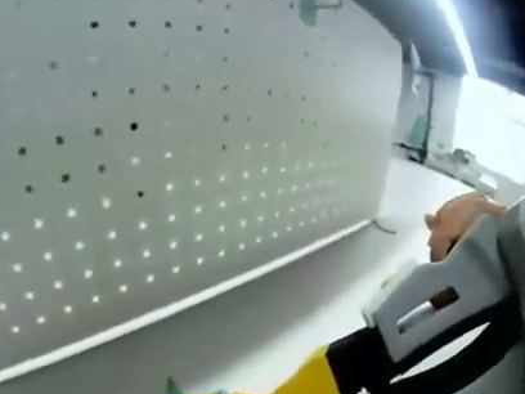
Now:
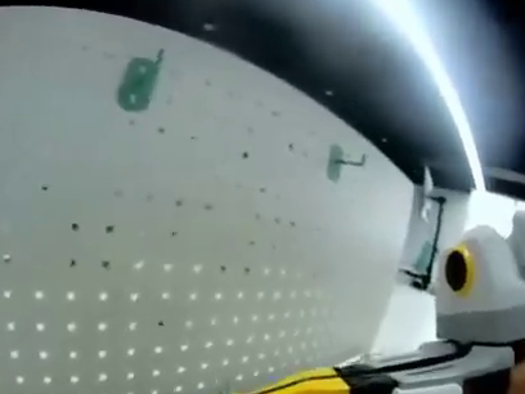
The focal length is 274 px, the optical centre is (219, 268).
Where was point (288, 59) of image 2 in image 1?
out of view
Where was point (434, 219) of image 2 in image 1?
[425, 94]
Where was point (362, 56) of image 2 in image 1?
out of view
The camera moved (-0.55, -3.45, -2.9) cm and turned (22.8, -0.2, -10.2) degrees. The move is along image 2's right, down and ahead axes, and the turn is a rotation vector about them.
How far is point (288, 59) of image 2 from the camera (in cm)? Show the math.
In image 1: out of view, so can't triangulate
Depth by eye ≈ 213.2 cm
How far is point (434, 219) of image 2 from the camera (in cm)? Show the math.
In image 1: (425, 94)
Lens distortion: too large to triangulate
Depth by eye ≈ 180.4 cm
